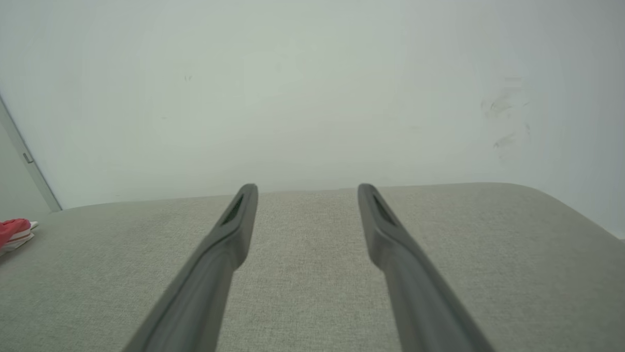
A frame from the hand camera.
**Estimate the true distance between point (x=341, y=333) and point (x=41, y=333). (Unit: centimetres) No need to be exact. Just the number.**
34

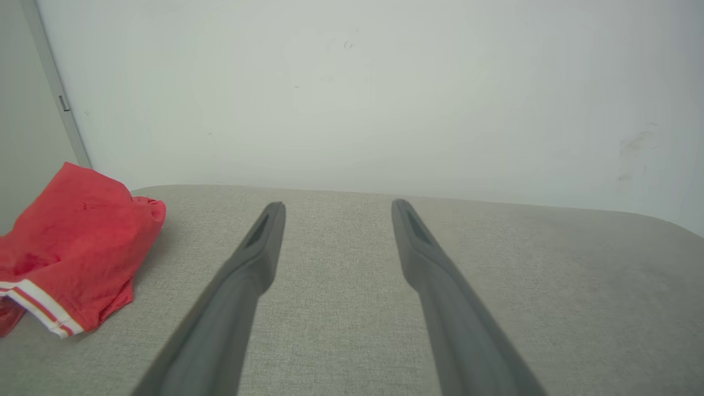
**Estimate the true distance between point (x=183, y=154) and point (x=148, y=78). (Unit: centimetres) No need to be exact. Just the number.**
18

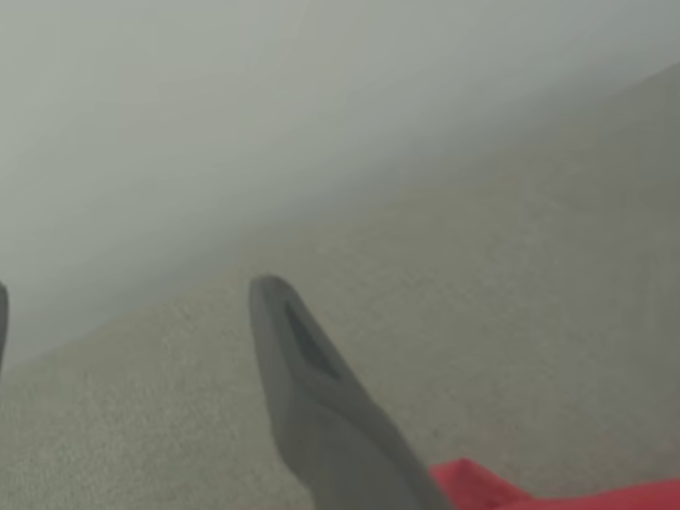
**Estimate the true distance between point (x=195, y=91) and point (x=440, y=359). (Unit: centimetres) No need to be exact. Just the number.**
29

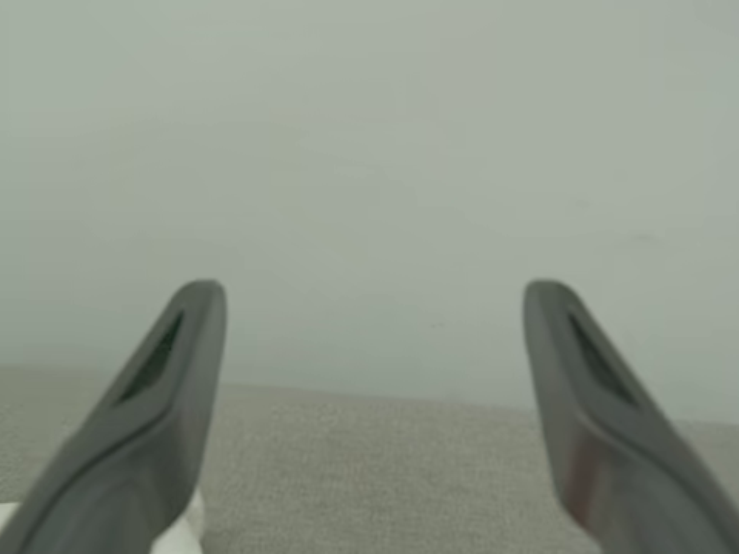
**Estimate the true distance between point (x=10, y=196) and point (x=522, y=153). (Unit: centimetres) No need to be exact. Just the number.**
45

